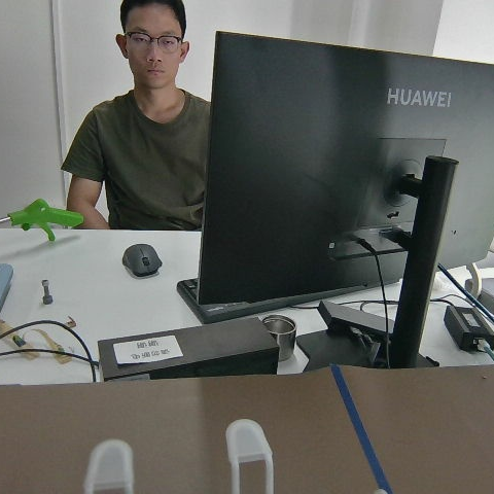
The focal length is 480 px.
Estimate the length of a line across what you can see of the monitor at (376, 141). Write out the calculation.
Actual span ≈ 31.6 cm
Edge pixels: (364, 285), (384, 51)
Span in the image = √((384 − 364)² + (285 − 51)²) = 235 px
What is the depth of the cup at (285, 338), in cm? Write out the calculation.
Actual span ≈ 6.3 cm
Edge pixels: (275, 315), (292, 353)
Span in the image = √((292 − 275)² + (353 − 315)²) = 42 px
Depth = focal length × actual span / span in the image = 480 × 6.3 / 42 = 72.0 cm
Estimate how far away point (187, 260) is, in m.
1.015
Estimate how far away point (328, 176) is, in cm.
57.9
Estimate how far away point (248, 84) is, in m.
0.491
